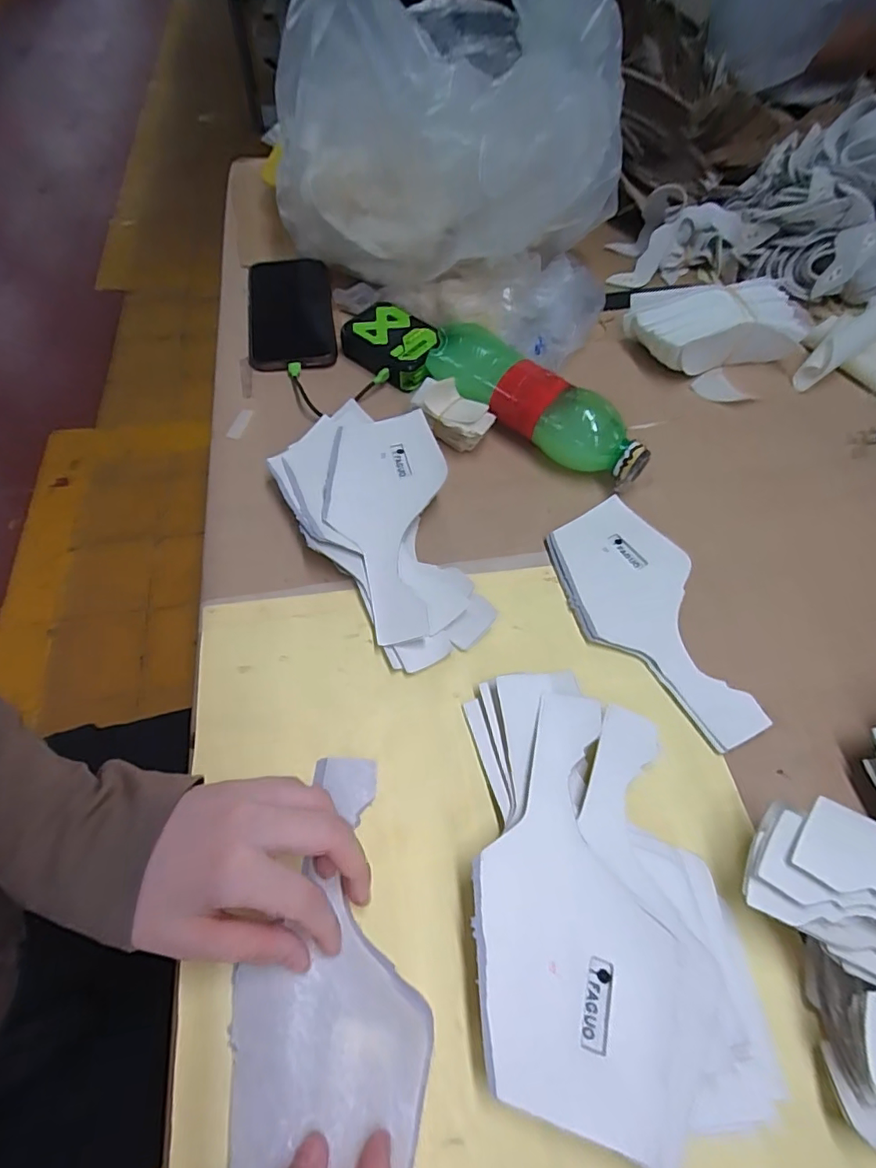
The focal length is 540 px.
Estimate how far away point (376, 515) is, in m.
0.386
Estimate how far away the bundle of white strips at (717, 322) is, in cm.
52.5
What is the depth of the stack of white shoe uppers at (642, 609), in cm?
37.9
